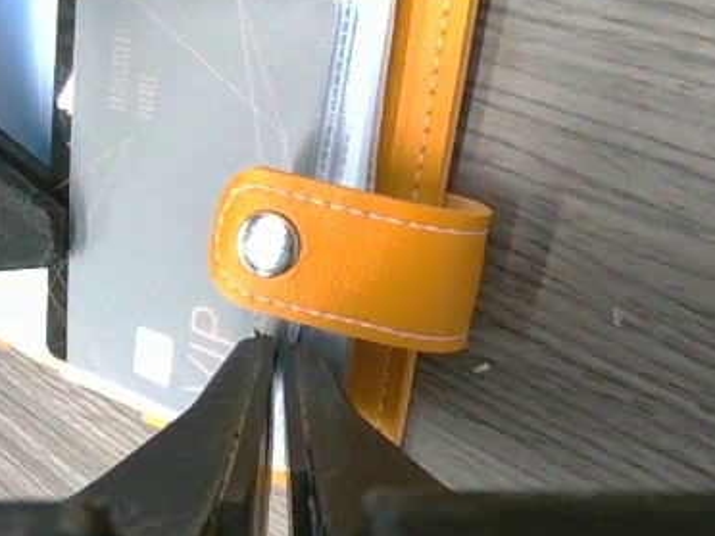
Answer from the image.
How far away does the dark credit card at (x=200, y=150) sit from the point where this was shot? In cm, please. 14.3
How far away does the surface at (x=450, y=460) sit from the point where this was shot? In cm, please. 14.4
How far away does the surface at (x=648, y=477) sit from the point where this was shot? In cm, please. 12.7
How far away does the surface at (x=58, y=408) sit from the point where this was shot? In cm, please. 19.9
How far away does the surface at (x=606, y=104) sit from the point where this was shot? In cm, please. 12.0
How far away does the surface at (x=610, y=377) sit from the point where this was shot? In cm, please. 12.7
